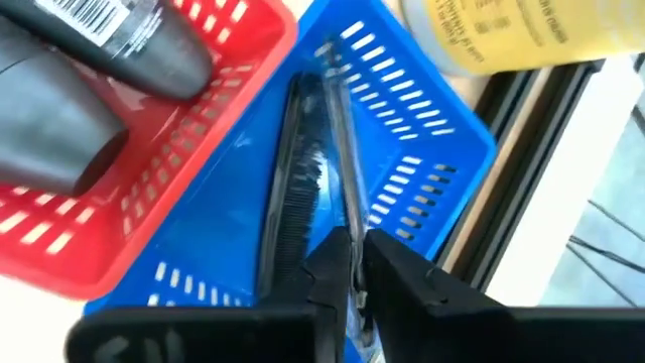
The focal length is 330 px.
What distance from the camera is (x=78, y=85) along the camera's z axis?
0.366 ft

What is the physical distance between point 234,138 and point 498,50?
134 millimetres

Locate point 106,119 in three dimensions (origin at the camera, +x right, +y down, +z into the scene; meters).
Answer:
(-0.077, -0.023, 0.115)

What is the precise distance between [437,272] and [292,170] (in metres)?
0.104

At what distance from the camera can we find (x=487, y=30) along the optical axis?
0.153 meters

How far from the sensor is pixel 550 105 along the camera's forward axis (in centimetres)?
25.5

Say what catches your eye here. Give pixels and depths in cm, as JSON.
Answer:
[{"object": "comb pack", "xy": [302, 192], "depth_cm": 16.7}, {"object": "blue basket", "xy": [423, 151], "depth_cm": 20.7}]

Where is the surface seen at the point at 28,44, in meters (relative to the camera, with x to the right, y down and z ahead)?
(-0.094, -0.044, 0.104)

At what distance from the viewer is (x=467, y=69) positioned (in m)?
0.183

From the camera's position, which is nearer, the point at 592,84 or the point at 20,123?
the point at 20,123

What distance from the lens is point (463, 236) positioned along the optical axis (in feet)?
0.819

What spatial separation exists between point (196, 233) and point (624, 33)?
198 mm

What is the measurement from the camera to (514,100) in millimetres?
226

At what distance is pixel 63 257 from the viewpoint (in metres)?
0.102

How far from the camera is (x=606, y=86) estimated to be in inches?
13.44

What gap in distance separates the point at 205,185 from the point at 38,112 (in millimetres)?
71

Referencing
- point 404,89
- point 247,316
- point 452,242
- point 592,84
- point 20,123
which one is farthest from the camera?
point 592,84

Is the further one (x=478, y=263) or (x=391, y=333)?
(x=478, y=263)
